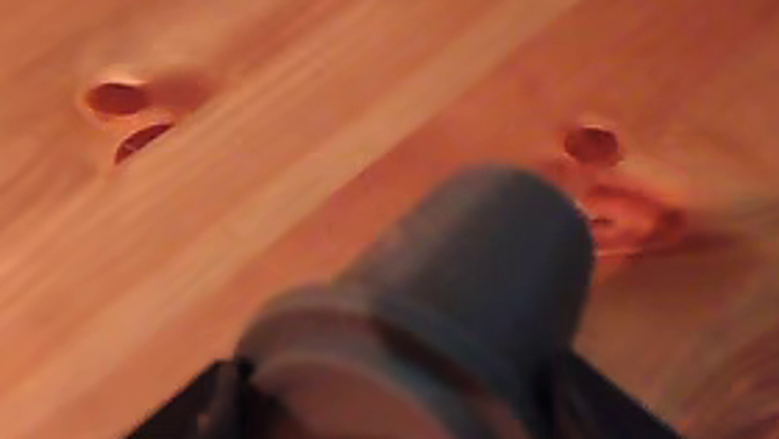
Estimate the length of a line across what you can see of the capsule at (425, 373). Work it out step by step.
Actual size ≈ 3.0 cm
Edges: (242, 338), (543, 396)
Apparent size = √((543 − 242)² + (396 − 338)²) = 307 px
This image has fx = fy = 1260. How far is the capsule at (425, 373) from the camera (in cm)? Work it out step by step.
Depth = focal length × actual size / apparent size = 1260 × 3.0 / 307 = 12.3 cm
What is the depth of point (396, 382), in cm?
11.6
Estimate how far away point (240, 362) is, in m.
0.127
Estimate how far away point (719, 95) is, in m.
0.349
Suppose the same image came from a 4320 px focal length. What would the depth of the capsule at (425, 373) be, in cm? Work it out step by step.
Depth = focal length × actual size / apparent size = 4320 × 3.0 / 307 = 42.2 cm
